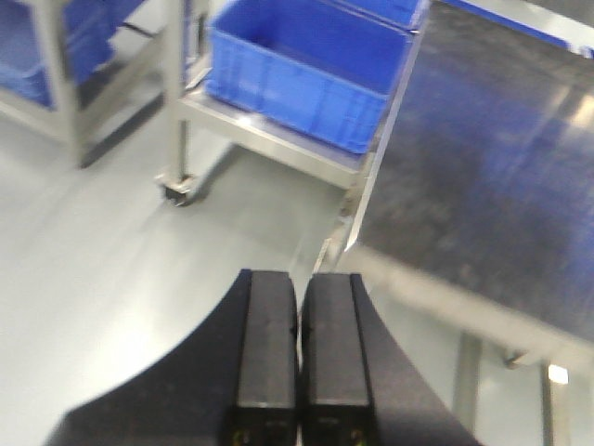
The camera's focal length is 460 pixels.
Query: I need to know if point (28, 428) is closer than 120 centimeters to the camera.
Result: yes
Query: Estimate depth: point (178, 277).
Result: roughly 109.5 centimeters
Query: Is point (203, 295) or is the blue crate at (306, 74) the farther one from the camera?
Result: point (203, 295)
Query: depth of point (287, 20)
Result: roughly 125.1 centimeters
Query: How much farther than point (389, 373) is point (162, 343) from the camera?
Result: roughly 93.3 centimeters
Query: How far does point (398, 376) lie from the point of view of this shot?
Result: roughly 8.1 centimeters
